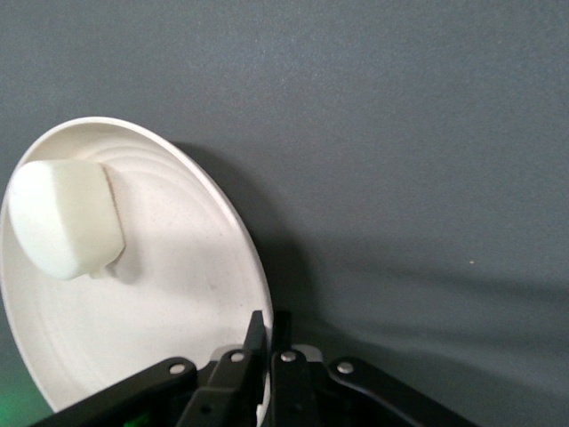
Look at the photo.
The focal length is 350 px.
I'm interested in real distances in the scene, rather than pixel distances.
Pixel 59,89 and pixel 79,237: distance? Straight line: 4.1 inches.
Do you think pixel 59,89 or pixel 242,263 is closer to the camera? Pixel 242,263 is nearer the lens.
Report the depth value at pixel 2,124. 9.4 inches or so.
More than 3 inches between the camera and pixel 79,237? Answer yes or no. yes
